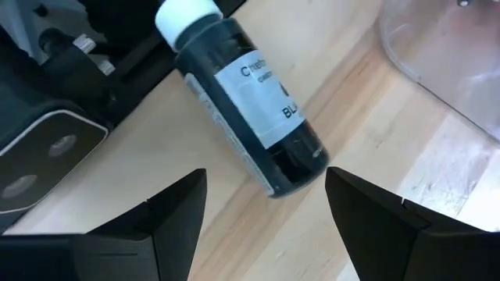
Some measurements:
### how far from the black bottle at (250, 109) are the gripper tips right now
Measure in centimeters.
3.2

